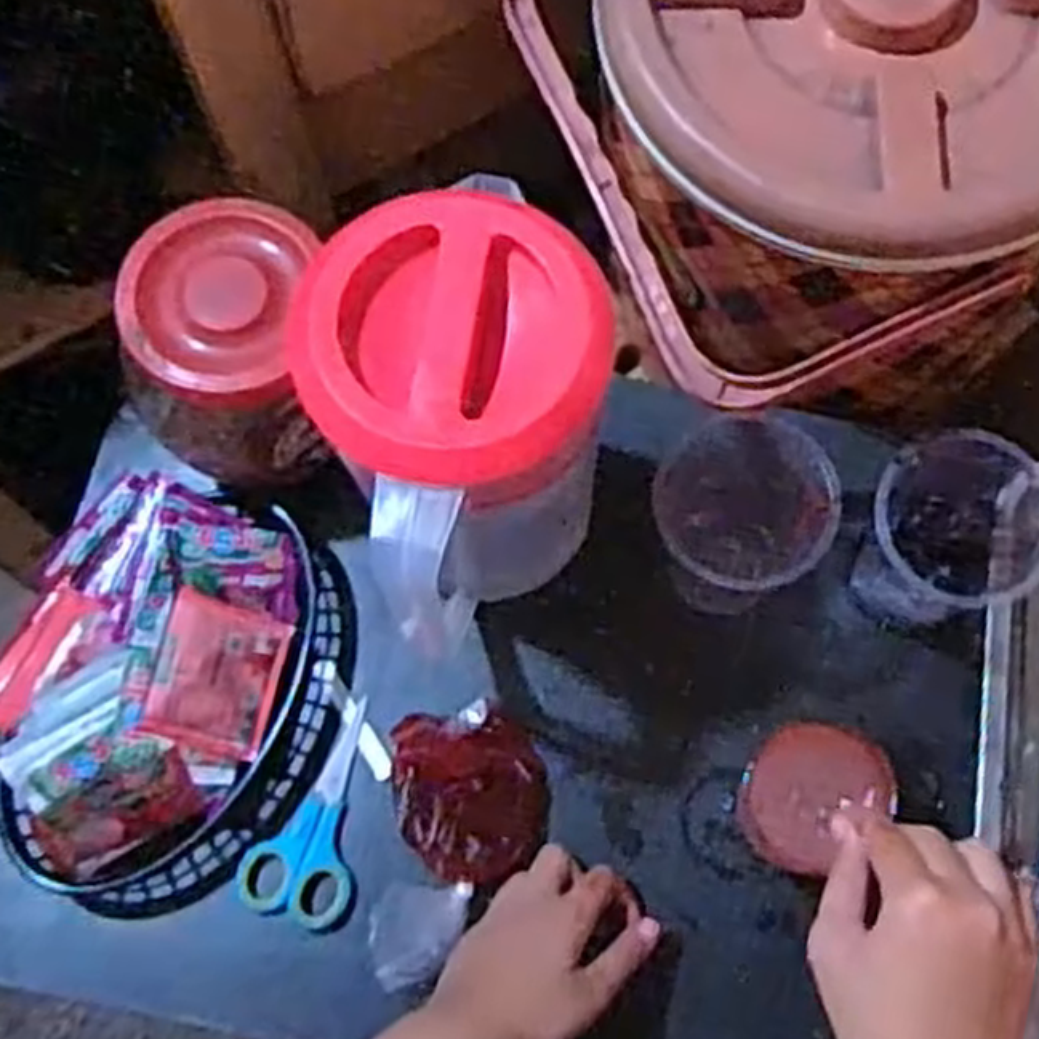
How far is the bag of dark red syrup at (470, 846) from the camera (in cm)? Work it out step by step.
Edges: (463, 708), (432, 981)
Real size ≈ 14.2 cm
Size in pixels = √((463 − 432)² + (981 − 708)²) = 275 px
Focal length ≈ 1230 px
Distance = focal length × real size / size in pixels = 1230 × 14.2 / 275 = 63.5 cm
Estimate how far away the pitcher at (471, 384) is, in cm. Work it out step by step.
Edges: (441, 189), (441, 648)
Real size ≈ 22.2 cm
Size in pixels = 648 − 189 = 459 px
Distance = focal length × real size / size in pixels = 1230 × 22.2 / 459 = 59.5 cm
